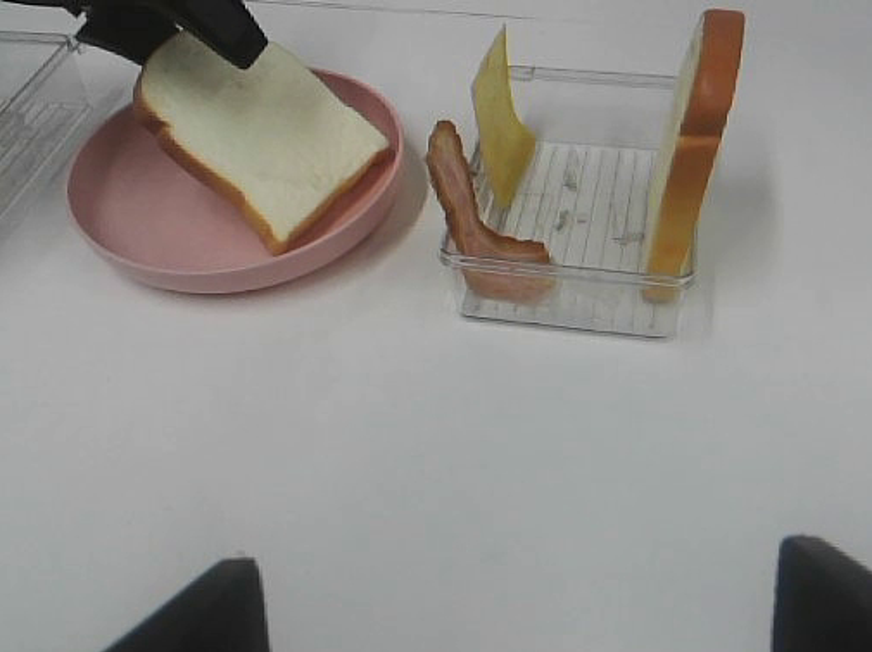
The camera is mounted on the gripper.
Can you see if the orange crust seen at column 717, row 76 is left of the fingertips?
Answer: no
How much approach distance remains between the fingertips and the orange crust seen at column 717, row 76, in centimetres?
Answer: Roughly 32.2 centimetres ahead of the tips.
